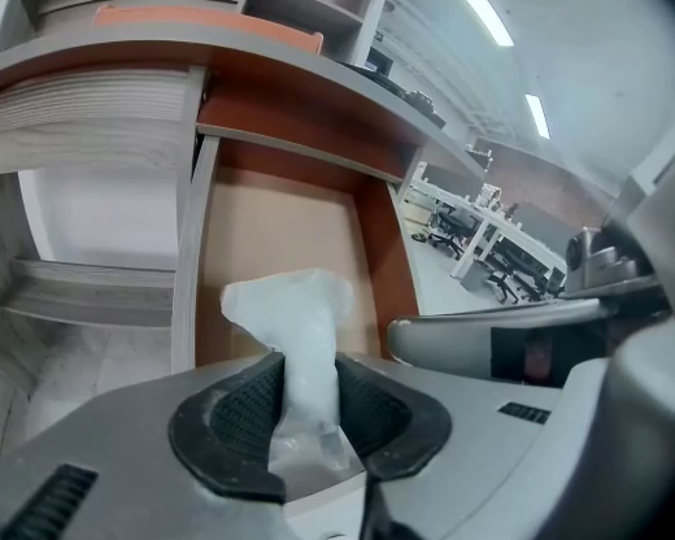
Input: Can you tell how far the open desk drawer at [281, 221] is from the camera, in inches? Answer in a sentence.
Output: The range from the camera to the open desk drawer at [281, 221] is 7.2 inches.
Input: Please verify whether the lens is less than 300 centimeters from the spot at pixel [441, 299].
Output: yes
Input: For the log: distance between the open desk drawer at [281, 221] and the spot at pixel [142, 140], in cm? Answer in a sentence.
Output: Going straight from the open desk drawer at [281, 221] to the spot at pixel [142, 140] covers 13.7 centimeters.
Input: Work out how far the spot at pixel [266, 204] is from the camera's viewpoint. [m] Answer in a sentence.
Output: The range from the camera to the spot at pixel [266, 204] is 0.178 meters.
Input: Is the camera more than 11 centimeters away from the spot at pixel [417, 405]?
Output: no
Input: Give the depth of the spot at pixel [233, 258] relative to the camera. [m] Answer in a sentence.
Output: The spot at pixel [233, 258] appears at a camera distance of 0.147 meters.
